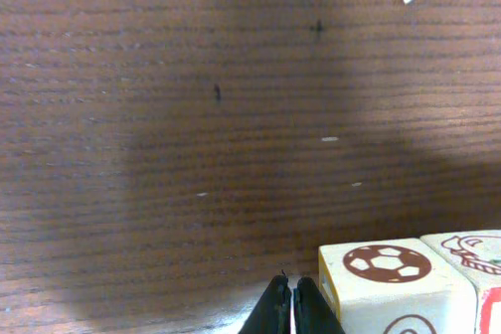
Query: Give the distance from the end effector fingertips to the block @ (399,296). A rough figure will do.
Result: 3 cm
